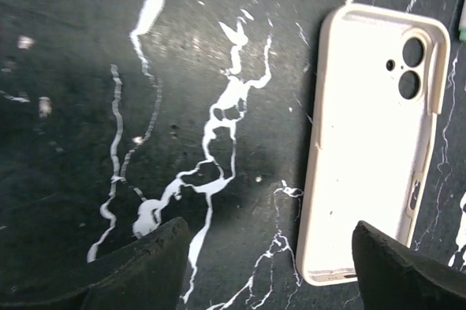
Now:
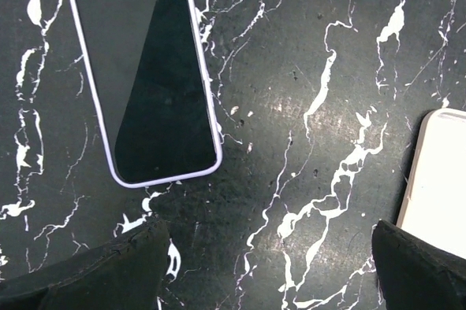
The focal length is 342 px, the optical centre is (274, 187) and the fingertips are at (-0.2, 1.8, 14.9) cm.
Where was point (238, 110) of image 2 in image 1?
out of view
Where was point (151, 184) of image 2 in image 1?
out of view
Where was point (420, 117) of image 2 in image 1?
[318, 22]
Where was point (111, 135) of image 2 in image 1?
out of view
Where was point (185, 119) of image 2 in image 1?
out of view
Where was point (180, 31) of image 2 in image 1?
out of view
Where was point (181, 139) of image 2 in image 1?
out of view
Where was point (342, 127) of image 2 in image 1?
[202, 49]
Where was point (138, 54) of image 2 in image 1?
out of view
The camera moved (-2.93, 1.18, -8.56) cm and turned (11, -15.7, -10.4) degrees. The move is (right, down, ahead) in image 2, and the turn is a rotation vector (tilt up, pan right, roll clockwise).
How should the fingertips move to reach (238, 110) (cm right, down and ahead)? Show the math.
Match in image 1: out of view, so can't triangulate
Depth by eye ≈ 24.0 cm
Right of the camera = (x - centre x) · depth / focal length = (238 - 274) · 24.0 / 342 = -2.5 cm
Down from the camera = (y - centre y) · depth / focal length = (110 - 187) · 24.0 / 342 = -5.4 cm
From the fingertips = (right, down, depth) - fingertips = (-2.5, -5.4, 24.0) - (-0.2, 1.8, 14.9) = (-2.3, -7.2, 9.1) cm
Between the fingers? no
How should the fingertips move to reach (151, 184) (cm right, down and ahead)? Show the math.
Match in image 1: out of view, so can't triangulate
Depth by eye ≈ 23.2 cm
Right of the camera = (x - centre x) · depth / focal length = (151 - 274) · 23.2 / 342 = -8.3 cm
Down from the camera = (y - centre y) · depth / focal length = (184 - 187) · 23.2 / 342 = -0.2 cm
From the fingertips = (right, down, depth) - fingertips = (-8.3, -0.2, 23.2) - (-0.2, 1.8, 14.9) = (-8.1, -2.0, 8.3) cm
Between the fingers? no
